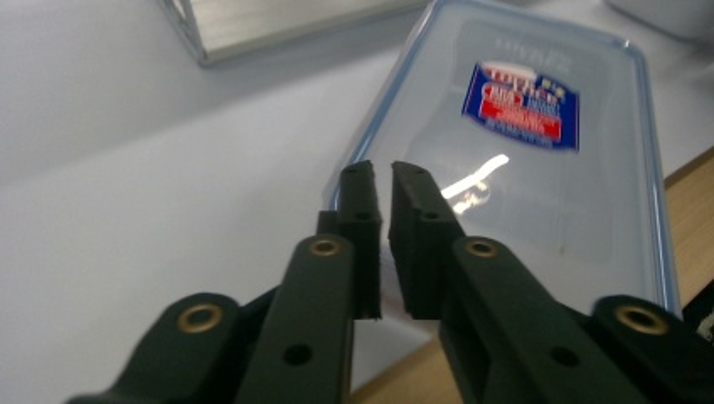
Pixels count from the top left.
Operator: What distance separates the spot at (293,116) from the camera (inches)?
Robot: 9.8 inches
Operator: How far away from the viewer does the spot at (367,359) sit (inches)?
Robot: 6.6 inches
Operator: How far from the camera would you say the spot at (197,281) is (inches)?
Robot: 7.1 inches
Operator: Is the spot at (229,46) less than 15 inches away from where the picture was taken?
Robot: Yes
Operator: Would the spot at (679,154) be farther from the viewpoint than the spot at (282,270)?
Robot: Yes
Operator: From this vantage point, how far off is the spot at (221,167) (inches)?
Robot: 8.6 inches
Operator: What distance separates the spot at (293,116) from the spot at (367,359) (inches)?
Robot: 6.3 inches
